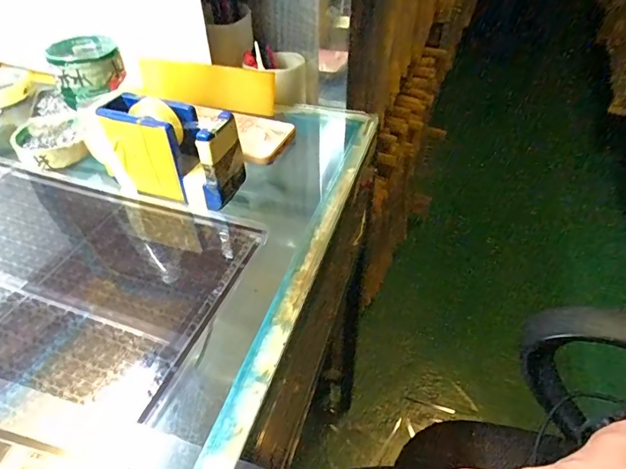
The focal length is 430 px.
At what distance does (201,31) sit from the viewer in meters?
0.532

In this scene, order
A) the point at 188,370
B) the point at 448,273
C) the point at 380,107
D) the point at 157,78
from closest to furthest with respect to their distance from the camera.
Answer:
the point at 188,370 → the point at 157,78 → the point at 380,107 → the point at 448,273

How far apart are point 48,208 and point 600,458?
1.570 ft

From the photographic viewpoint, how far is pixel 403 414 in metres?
1.049

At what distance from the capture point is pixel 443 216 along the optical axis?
1538mm

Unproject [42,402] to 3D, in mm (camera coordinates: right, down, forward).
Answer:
(-172, 107, 264)

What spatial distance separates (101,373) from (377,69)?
0.601 metres

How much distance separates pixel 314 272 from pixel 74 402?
19.5cm

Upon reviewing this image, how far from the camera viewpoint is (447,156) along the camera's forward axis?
1312 millimetres

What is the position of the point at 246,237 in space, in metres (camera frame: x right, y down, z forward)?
(-0.058, 0.004, 0.375)

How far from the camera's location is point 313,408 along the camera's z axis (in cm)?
102.5

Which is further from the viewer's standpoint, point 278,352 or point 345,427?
point 345,427

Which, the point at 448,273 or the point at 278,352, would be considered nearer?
the point at 278,352

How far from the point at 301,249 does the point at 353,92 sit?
49.2cm

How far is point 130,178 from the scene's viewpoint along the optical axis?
0.424 metres

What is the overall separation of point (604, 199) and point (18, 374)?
1.728 m

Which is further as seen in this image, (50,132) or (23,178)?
(50,132)

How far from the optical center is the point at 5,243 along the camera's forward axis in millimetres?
376

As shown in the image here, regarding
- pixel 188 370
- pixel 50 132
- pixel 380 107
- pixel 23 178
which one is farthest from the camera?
pixel 380 107

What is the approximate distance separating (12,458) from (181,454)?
0.321ft

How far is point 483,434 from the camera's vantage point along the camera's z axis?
1.746ft

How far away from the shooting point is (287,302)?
1.092ft

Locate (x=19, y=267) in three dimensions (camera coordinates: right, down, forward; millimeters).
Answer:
(-246, 28, 356)
